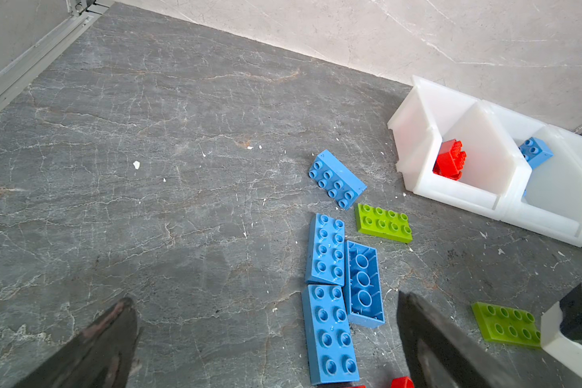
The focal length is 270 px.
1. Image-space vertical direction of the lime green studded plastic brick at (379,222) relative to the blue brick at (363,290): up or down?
up
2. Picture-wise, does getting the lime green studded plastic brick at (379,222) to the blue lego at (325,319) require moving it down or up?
down
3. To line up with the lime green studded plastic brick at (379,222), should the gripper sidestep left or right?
right
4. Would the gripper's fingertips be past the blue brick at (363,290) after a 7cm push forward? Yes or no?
no
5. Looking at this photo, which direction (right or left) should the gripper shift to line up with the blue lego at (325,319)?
right
